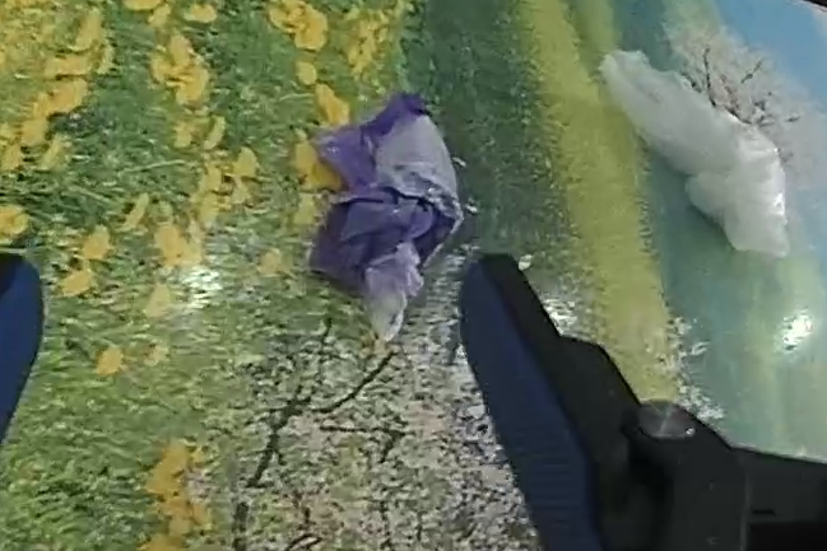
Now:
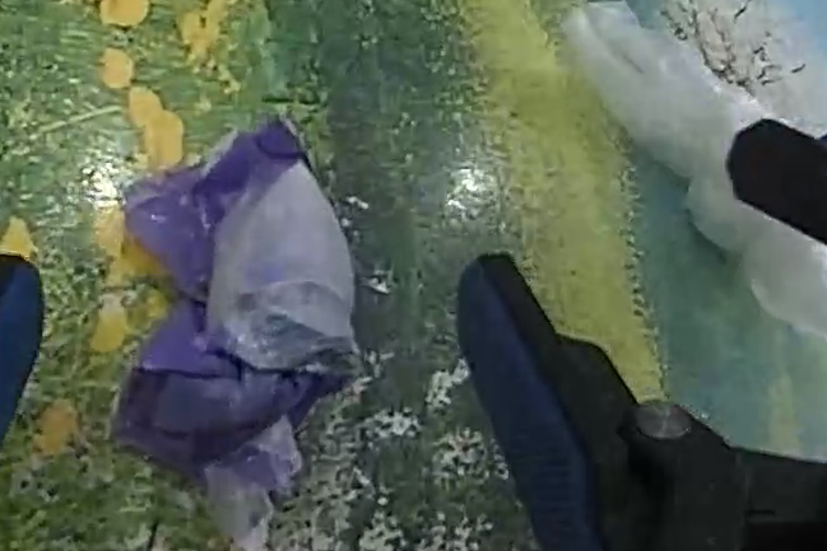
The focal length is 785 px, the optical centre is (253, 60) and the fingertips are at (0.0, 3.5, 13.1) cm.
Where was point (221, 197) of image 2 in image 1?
[376, 136]
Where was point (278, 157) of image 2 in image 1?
[414, 110]
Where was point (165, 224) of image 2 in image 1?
[342, 153]
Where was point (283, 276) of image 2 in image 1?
[420, 162]
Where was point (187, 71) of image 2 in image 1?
[351, 78]
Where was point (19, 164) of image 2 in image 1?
[247, 119]
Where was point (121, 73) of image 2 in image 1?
[310, 75]
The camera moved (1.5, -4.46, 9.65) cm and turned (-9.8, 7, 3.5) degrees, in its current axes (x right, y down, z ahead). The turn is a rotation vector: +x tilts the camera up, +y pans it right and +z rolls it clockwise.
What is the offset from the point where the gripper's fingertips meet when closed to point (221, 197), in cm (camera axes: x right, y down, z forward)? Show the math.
In image 1: (376, 136)
Lens distortion: small
With the camera's turn undone = (376, 136) rotated by (9.8, -7, -3.5) degrees = (279, -3)
Disparity in y = -3 - 197 = -200 px
Pixels from centre = -3 - 60 = -63 px
Depth = (focal length × move down - pixels from centre × move ahead) / disparity = (785 × (-4.46) - (-63) × 9.65) / (-200) = (-3501.1 - (-607.95)) / (-200) = -2893.15 / (-200) = 14.5 cm
Right of the camera = (x - centre x) × depth / focal length = (221 - 253) × 14.5 / 785 = -0.6 cm
Down from the camera = (y - centre y) × depth / focal length = (197 - 60) × 14.5 / 785 = 2.5 cm
Offset = (right, down, depth) - fingertips = (-0.6, 2.5, 14.5) - (0.0, 3.5, 13.1) = (-0.6, -1.0, 1.4) cm
Between the fingers? no
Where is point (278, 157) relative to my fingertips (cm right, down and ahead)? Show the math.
In image 1: (414, 110)
Lens distortion: small
With the camera's turn undone = (414, 110) rotated by (9.8, -7, -3.5) degrees = (315, -31)
Disparity in y = -31 - 157 = -188 px
Pixels from centre = -31 - 60 = -91 px
Depth = (focal length × move down - pixels from centre × move ahead) / disparity = (785 × (-4.46) - (-91) × 9.65) / (-188) = (-3501.1 - (-878.15)) / (-188) = -2622.95 / (-188) = 14.0 cm
Right of the camera = (x - centre x) × depth / focal length = (278 - 253) × 14.0 / 785 = 0.4 cm
Down from the camera = (y - centre y) × depth / focal length = (157 - 60) × 14.0 / 785 = 1.7 cm
Offset = (right, down, depth) - fingertips = (0.4, 1.7, 14.0) - (0.0, 3.5, 13.1) = (0.4, -1.8, 0.9) cm
Between the fingers? maybe
